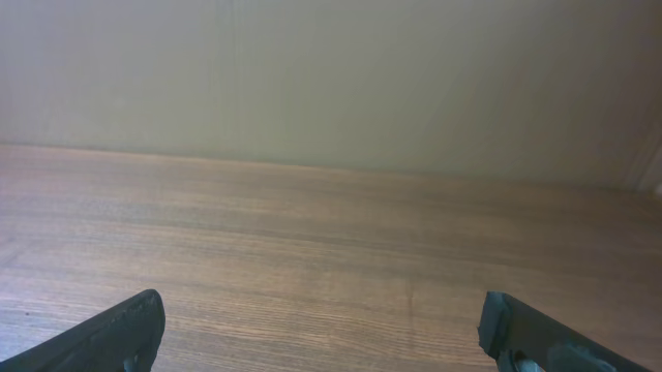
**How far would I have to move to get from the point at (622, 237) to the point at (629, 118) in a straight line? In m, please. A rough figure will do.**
0.22

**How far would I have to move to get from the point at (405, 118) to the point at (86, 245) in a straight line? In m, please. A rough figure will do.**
0.50

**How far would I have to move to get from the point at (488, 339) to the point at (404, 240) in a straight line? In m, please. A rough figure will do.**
0.35

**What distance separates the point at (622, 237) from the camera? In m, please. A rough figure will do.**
0.45

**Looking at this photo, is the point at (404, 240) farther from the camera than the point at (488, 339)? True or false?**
True.

